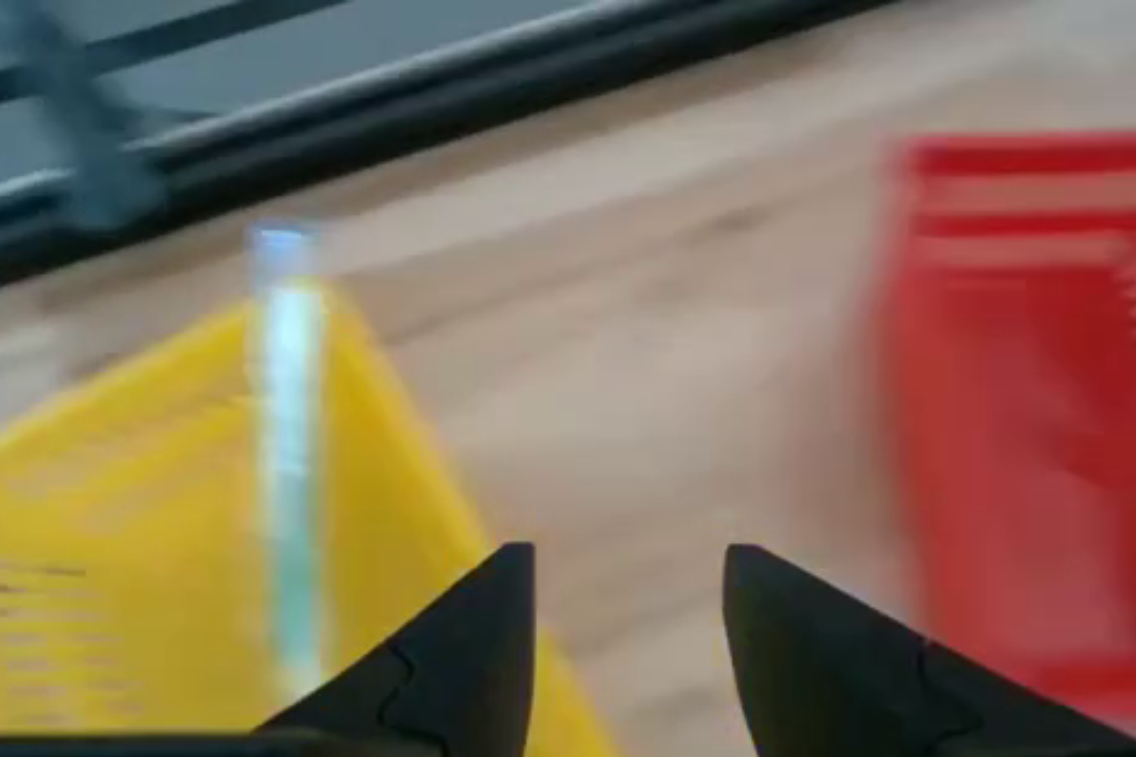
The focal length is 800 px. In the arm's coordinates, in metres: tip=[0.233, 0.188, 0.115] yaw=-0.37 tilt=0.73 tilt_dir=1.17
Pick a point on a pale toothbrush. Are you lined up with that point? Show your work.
Pale toothbrush: pixel (290, 466)
Going straight down, the gripper lands at: (587, 676)
Error right in the image ≈ -0.072 m
Error up in the image ≈ 0.041 m
Image right, in the arm's axes = (cos(yaw), sin(yaw)) = (cos(-0.37), sin(-0.37)) = (0.932, -0.362)
Image up, in the arm's axes = (-sin(yaw), cos(yaw)) = (0.362, 0.932)
Move = error right * image right + error up * image up = -0.072 * (0.932, -0.362) + 0.041 * (0.362, 0.932) = (-0.052, 0.064) m
Goal = tip + move = (0.233, 0.188) + (-0.052, 0.064) = (0.181, 0.252) m
Distance to move = sqrt((-0.052)^2 + 0.064^2) = 0.082 m
Lined up (within 0.02 m)? 0.082 >= 0.02, so no
